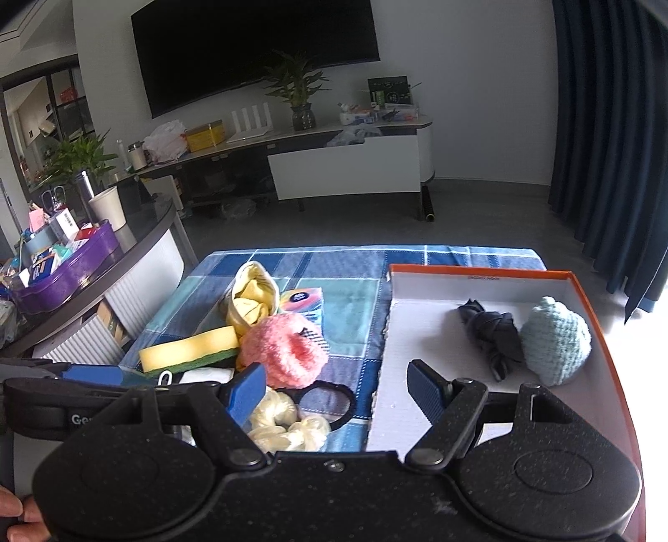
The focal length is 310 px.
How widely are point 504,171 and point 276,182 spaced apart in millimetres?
1156

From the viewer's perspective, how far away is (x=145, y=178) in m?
1.399

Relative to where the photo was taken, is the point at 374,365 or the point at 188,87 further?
the point at 188,87

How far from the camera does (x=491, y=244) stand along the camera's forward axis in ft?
3.597

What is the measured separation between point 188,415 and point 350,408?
20.3 cm

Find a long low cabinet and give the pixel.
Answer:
(342, 167)

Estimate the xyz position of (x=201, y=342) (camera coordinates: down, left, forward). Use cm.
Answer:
(4.7, 12.7, 27.7)

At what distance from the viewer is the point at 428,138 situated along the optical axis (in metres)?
1.156

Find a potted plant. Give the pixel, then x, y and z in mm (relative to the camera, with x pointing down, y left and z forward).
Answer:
[302,100], at (-848, 146, 1184)

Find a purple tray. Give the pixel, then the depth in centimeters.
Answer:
(71,267), 41.9 centimeters

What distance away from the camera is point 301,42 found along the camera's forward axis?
1090 mm

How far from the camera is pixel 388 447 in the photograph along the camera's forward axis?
0.759ft

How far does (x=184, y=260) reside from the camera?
86.2 centimetres

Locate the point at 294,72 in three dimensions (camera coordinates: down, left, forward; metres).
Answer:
(-0.946, 0.175, 1.090)

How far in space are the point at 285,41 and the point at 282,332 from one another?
4.833ft

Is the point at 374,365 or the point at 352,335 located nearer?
the point at 374,365

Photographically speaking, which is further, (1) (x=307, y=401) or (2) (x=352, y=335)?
(2) (x=352, y=335)

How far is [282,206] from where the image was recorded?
165.1 centimetres

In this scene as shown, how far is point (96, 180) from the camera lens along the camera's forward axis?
65.0 centimetres

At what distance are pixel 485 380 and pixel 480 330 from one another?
4.8 centimetres

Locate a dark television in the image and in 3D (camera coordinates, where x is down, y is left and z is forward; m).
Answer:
(259, 50), at (-1.168, 0.365, 1.135)
